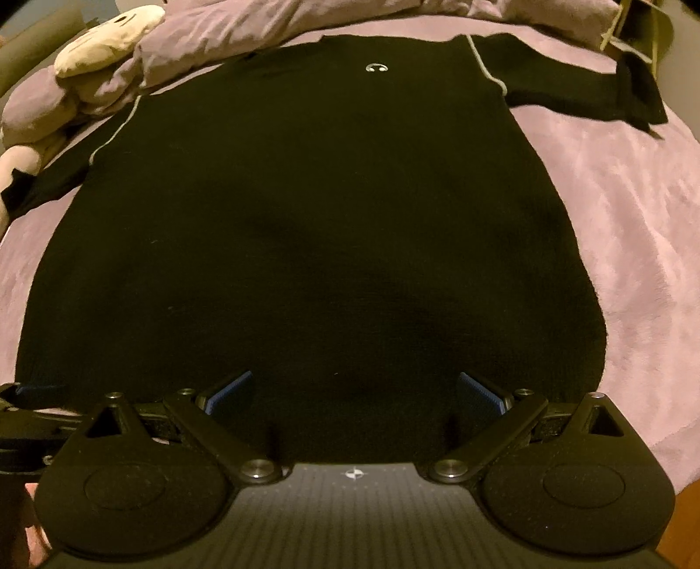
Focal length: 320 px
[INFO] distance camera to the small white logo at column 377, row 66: 35.6 cm
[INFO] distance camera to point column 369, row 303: 19.8 cm
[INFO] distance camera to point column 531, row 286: 18.6 cm
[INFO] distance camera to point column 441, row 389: 17.4 cm
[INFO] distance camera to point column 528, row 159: 22.6 cm
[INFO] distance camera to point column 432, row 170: 24.4 cm
